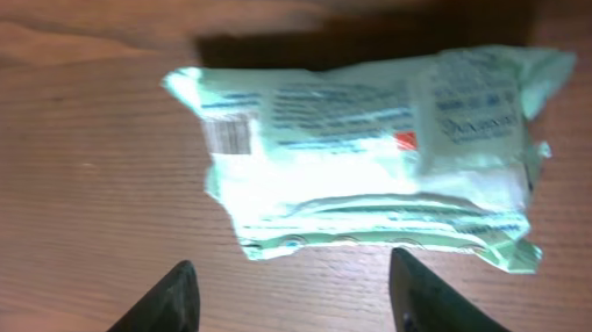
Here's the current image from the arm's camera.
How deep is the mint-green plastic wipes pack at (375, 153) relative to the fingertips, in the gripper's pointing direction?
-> 0.9 in
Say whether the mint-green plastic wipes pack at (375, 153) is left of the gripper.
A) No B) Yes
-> A
